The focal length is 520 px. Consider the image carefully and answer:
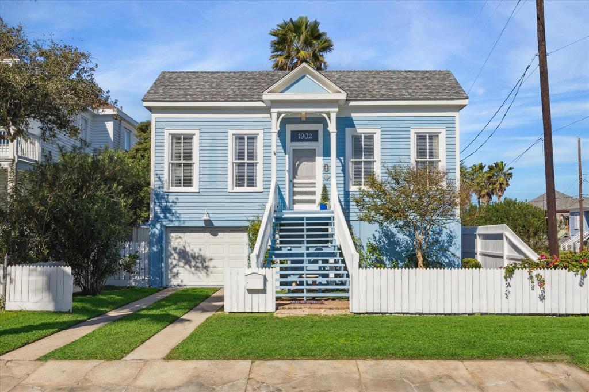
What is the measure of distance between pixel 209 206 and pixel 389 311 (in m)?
7.83

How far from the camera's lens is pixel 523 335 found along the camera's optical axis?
8.73 meters

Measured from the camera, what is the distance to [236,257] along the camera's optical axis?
16969 millimetres

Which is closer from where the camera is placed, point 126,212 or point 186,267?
point 126,212

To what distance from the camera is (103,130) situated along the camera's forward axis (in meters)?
29.2

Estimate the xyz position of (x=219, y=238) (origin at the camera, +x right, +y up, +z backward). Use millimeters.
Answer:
(-2470, -1391, -17016)

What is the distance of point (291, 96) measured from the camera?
51.3ft

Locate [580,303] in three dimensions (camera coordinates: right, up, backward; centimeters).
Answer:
(607, -228, -1098)

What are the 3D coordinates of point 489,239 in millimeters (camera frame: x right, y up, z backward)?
(6441, -1437, -17109)

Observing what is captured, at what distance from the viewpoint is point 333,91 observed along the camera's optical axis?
15.7 metres

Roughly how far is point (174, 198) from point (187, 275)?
254 centimetres

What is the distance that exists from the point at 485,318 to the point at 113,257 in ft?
31.9

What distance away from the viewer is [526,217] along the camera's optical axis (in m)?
24.4

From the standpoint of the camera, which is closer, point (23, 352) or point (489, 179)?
point (23, 352)

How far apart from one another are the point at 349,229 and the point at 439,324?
684cm

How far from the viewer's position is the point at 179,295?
1436cm

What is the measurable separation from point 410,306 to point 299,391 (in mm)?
5302

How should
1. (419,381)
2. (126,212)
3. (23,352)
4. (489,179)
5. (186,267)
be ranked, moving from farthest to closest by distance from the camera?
(489,179) → (186,267) → (126,212) → (23,352) → (419,381)

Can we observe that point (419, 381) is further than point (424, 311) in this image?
No

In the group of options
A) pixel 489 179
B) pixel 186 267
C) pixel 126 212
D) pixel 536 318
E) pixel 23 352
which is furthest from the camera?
pixel 489 179

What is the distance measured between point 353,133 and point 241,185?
3.99m

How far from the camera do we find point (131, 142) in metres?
32.7

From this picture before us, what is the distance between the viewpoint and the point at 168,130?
16.8 metres
